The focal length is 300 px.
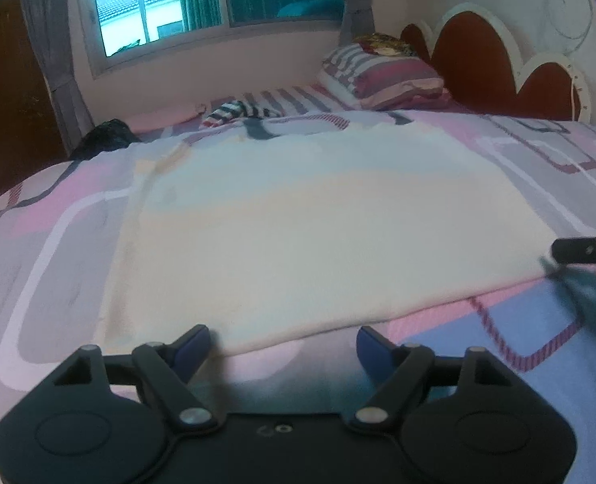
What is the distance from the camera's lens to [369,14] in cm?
149.7

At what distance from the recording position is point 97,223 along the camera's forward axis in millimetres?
255

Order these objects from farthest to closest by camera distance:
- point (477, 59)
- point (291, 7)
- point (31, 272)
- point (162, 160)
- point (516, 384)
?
point (291, 7)
point (477, 59)
point (162, 160)
point (31, 272)
point (516, 384)

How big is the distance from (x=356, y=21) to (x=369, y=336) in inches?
80.31

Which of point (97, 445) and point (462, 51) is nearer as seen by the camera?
point (97, 445)

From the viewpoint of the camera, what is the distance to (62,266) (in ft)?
0.69

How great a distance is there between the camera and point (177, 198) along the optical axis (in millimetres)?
276

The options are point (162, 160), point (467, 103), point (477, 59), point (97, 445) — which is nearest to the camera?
point (97, 445)

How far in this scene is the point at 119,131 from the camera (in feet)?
2.41

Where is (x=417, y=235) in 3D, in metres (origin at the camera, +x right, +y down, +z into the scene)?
(0.093, -0.006, 0.222)

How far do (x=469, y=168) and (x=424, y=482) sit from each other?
351 millimetres

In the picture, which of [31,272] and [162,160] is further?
[162,160]

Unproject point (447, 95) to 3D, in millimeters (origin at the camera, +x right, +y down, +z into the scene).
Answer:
(753, -743, 1238)

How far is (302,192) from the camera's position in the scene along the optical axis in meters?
0.27

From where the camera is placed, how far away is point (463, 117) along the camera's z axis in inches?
18.45

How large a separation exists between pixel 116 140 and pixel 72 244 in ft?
2.04

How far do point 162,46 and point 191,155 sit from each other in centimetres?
163.5

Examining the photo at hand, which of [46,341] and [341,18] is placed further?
[341,18]

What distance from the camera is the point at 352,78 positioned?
1319 millimetres

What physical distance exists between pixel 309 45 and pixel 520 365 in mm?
1991

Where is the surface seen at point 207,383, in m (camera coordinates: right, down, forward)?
(-0.047, 0.074, 0.140)

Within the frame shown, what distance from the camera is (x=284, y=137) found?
371 millimetres

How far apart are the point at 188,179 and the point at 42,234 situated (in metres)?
0.19
